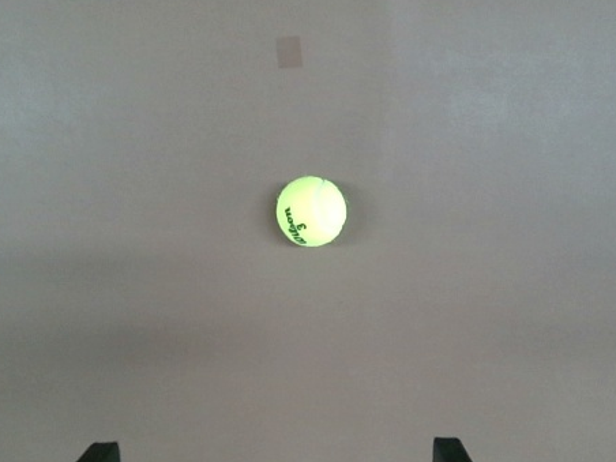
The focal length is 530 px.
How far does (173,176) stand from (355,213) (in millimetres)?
189

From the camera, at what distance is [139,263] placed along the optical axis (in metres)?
0.554

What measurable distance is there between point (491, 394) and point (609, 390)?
13.7 cm

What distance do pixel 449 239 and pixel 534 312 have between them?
0.423 ft

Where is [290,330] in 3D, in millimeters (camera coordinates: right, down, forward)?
(-18, 108, 569)

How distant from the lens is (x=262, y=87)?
20.86 inches

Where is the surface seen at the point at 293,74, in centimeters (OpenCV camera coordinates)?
(-1.4, -15.4, 52.8)

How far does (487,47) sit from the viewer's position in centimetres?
52.8

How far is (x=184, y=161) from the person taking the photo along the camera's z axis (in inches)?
21.22

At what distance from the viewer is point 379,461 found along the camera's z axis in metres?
0.595

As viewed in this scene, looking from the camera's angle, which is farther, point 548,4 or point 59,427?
point 59,427

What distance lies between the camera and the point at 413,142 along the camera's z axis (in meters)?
0.541

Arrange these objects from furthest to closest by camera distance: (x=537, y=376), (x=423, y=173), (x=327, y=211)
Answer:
(x=537, y=376)
(x=423, y=173)
(x=327, y=211)

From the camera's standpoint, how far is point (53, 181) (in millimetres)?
539

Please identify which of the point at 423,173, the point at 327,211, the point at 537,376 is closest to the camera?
the point at 327,211

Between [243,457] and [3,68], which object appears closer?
[3,68]

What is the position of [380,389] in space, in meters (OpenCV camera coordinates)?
(0.081, 0.177, 0.581)

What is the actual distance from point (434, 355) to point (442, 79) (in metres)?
0.291

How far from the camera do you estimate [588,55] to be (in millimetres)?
530

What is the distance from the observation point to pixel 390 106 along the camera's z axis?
535 millimetres

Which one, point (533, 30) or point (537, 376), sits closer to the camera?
point (533, 30)

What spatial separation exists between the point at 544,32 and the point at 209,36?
33.1 cm

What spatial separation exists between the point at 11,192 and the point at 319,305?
0.337 meters
